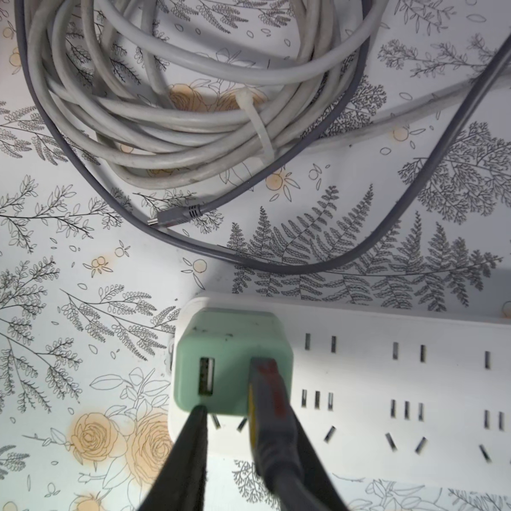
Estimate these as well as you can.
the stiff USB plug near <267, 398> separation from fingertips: 2.3 centimeters
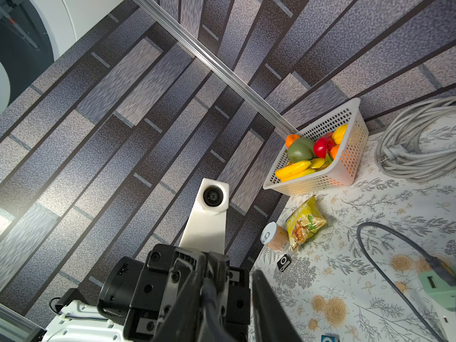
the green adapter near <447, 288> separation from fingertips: 28.2 centimeters
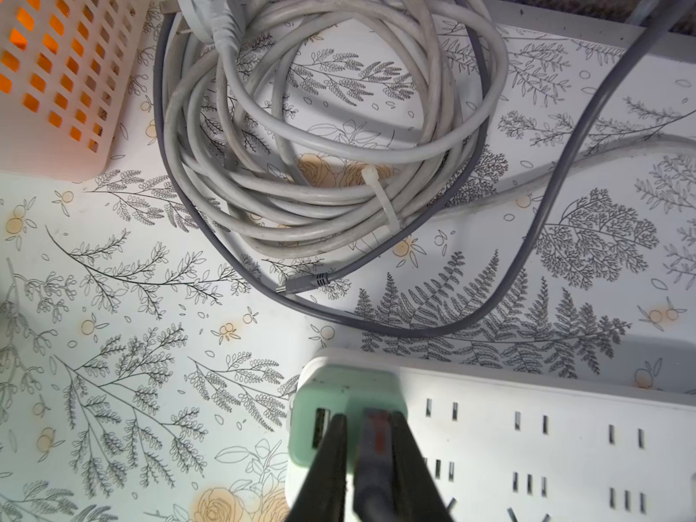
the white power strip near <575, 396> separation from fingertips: 11.3 centimeters
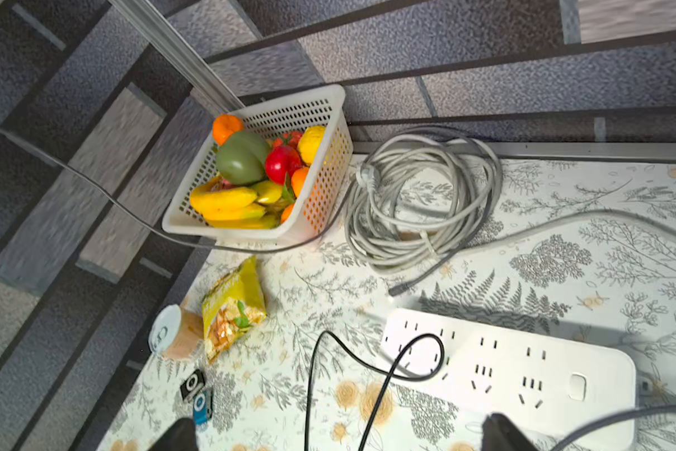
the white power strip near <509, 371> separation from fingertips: 30.5 centimeters
